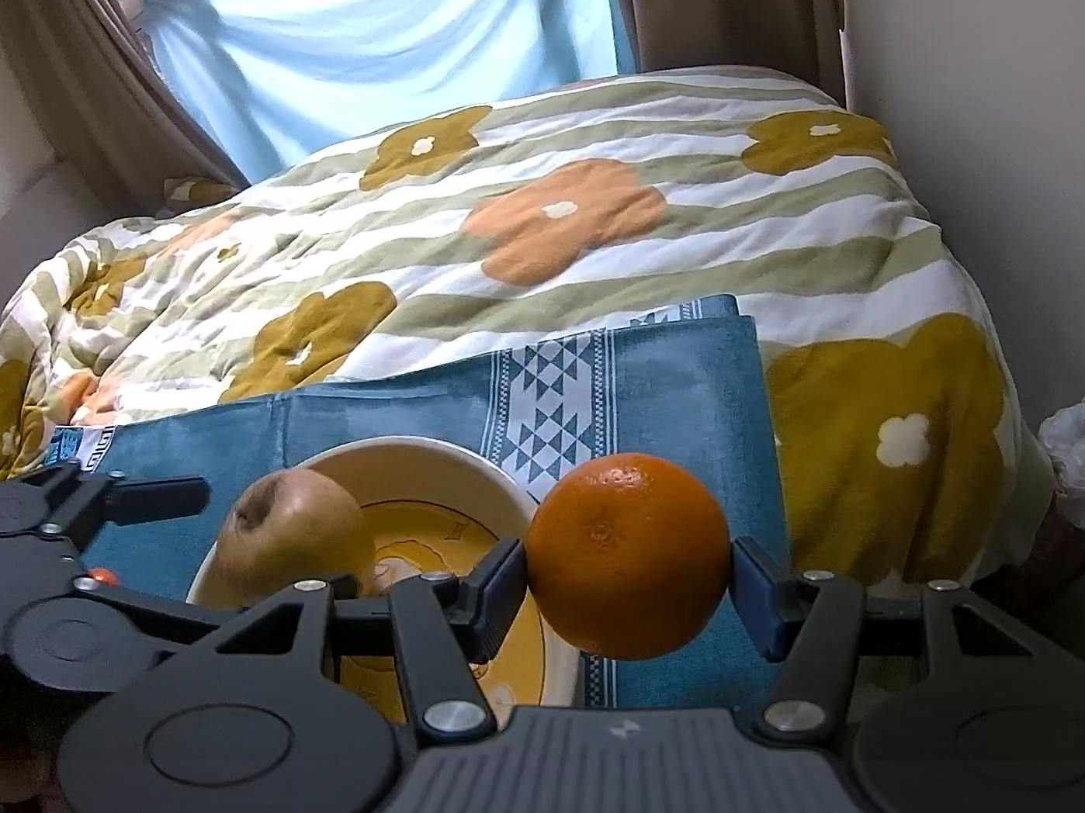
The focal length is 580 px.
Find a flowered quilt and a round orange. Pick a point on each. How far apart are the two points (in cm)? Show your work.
Flowered quilt: pixel (604, 202), depth ≈ 77.0 cm
Round orange: pixel (625, 545), depth ≈ 12.4 cm
Gap in the image plane ≈ 32.0 cm
Depth gap = 77.0 − 12.4 = 64.6 cm
Total distance = √(gap in the image plane² + depth gap²) = √(32.0² + 64.6²) = 72.1 cm
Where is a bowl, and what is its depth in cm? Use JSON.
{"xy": [435, 503], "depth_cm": 26.1}
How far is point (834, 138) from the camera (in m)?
0.758
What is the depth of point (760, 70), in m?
1.061
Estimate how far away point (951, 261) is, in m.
0.534
